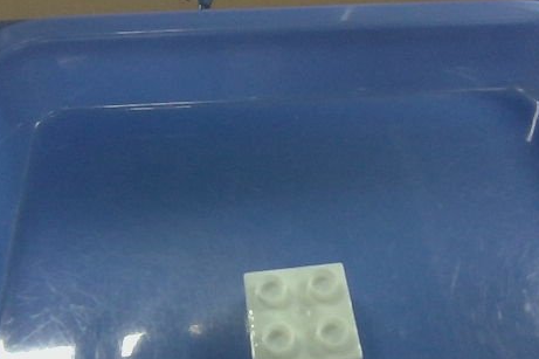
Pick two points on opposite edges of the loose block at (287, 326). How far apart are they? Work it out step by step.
Physical span ≈ 3.2 cm
Endpoints: (248, 331), (355, 319)
Span in pixels = √((355 - 248)² + (331 - 319)²) = 108 px
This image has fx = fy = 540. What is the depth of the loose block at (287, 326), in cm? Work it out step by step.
Distance = focal length · physical span / span in pixels = 540 · 3.2 / 108 = 16.0 cm
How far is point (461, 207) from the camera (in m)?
0.208
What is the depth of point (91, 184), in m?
0.214
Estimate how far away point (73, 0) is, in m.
0.278
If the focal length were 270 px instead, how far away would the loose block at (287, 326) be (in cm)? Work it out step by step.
Distance = focal length · physical span / span in pixels = 270 · 3.2 / 108 = 8.0 cm
